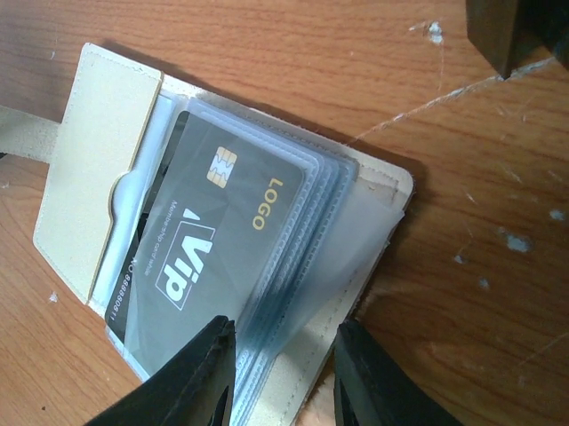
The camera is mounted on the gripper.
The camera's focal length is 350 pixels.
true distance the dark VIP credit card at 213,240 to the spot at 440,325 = 6.6 centimetres
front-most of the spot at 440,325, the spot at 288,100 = the spot at 440,325
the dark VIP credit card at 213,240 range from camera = 10.4 centimetres
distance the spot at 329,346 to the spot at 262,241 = 3.5 centimetres
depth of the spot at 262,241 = 9.6 centimetres
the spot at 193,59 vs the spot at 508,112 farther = the spot at 193,59
